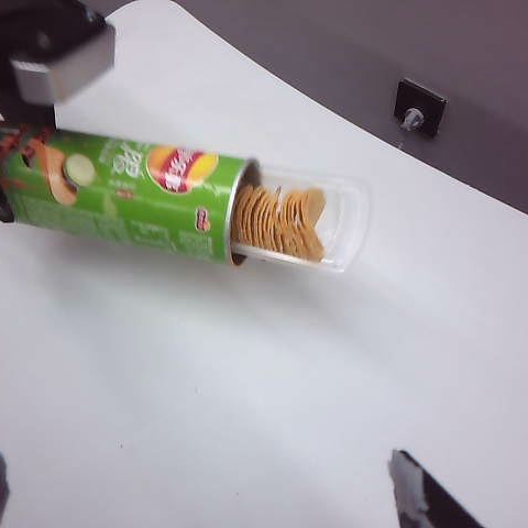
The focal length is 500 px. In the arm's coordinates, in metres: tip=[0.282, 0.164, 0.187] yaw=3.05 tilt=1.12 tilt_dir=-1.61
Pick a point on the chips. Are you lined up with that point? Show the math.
Chips: at (277, 220)
Spot straight below the gripper: below the picture
Gap right in the picture: about 0.012 m
Gap up in the picture: about 0.140 m
Picture right, in the arm's axes = (cos(yaw), sin(yaw)) = (cos(3.05), sin(3.05)) = (-0.996, 0.091)
Picture up, in the arm's axes = (-sin(yaw), cos(yaw)) = (-0.091, -0.996)
Move = gap right * picture right + gap up * picture up = 0.012 * (-0.996, 0.091) + 0.140 * (-0.091, -0.996) = (-0.025, -0.138) m
New position = tip + move = (0.282, 0.164) + (-0.025, -0.138) = (0.257, 0.026) m
Distance to move = sqrt((-0.025)^2 + (-0.138)^2) = 0.140 m
Lined up (within 0.02 m)? 0.140 >= 0.02, so no
